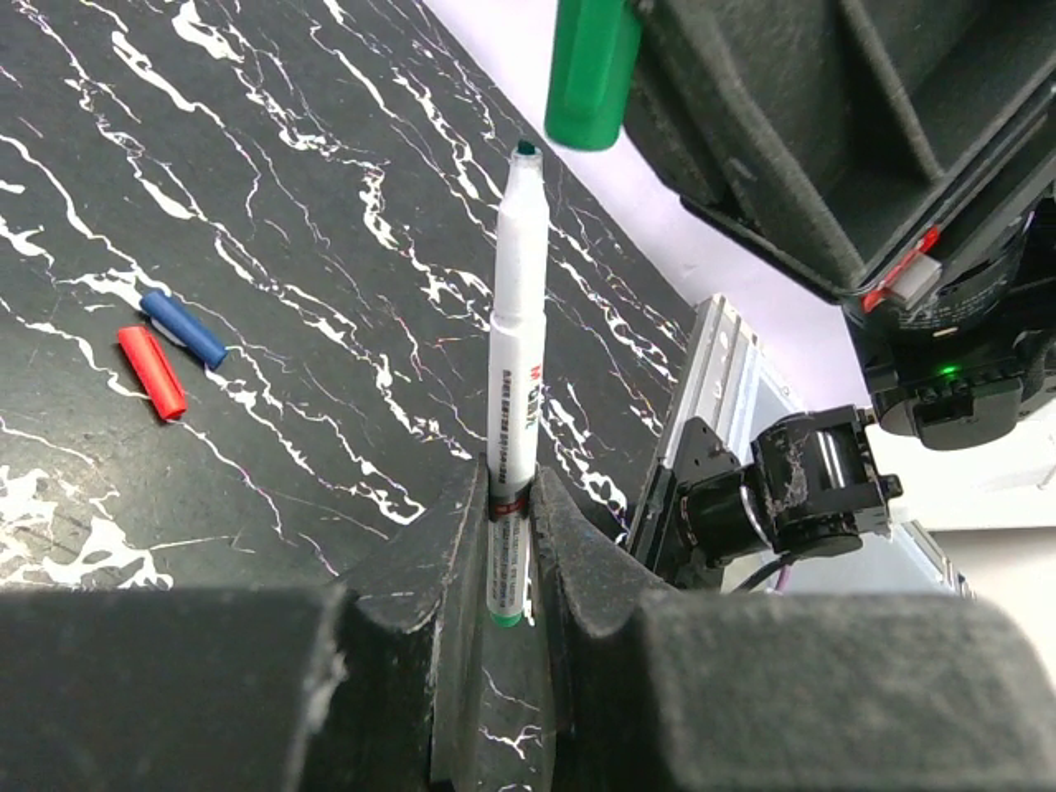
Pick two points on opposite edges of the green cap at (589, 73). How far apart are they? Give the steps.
True span: about 1.0 cm
Edge pixels: (552, 69), (631, 78)
Span in pixels = sqrt((631 - 552)^2 + (78 - 69)^2) = 80 px
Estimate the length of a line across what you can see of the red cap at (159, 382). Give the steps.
True span: about 4.4 cm
Edge pixels: (130, 328), (179, 417)
Span in pixels = sqrt((179 - 130)^2 + (417 - 328)^2) = 102 px
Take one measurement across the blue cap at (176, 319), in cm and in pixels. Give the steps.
True span: about 4.2 cm
Edge pixels: (147, 294), (222, 359)
Span in pixels = sqrt((222 - 147)^2 + (359 - 294)^2) = 99 px
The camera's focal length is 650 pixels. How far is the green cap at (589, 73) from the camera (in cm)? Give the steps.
Distance from the camera = focal length * true span / span in pixels = 650 * 1.0 / 80 = 8.1 cm
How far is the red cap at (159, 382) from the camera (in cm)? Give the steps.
Distance from the camera = focal length * true span / span in pixels = 650 * 4.4 / 102 = 28.0 cm
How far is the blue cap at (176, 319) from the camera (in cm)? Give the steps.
Distance from the camera = focal length * true span / span in pixels = 650 * 4.2 / 99 = 27.6 cm
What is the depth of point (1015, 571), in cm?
115.2
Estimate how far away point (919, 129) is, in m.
0.108
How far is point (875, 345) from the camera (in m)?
0.253
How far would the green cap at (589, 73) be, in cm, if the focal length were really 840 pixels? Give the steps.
Distance from the camera = focal length * true span / span in pixels = 840 * 1.0 / 80 = 10.5 cm
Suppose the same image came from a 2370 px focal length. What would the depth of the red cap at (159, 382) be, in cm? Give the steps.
Distance from the camera = focal length * true span / span in pixels = 2370 * 4.4 / 102 = 102.2 cm
